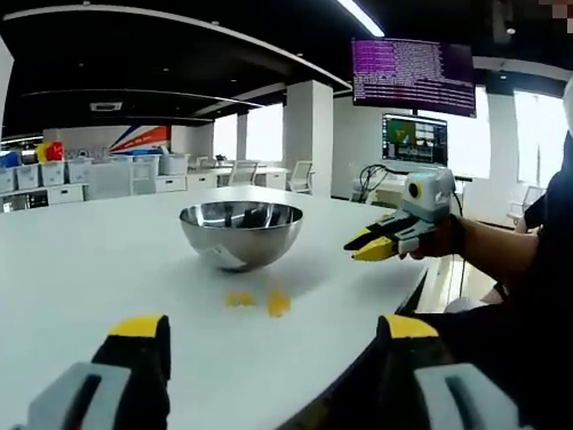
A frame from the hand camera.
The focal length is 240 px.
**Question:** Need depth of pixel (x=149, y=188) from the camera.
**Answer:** 142.4 centimetres

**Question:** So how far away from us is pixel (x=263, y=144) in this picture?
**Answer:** 548.6 centimetres

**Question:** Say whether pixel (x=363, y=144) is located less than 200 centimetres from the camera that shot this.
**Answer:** No

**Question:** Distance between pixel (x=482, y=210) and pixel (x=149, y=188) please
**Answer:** 424.6 centimetres

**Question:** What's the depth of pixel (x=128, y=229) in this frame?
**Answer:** 52.8 centimetres

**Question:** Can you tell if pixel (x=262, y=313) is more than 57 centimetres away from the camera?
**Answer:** No

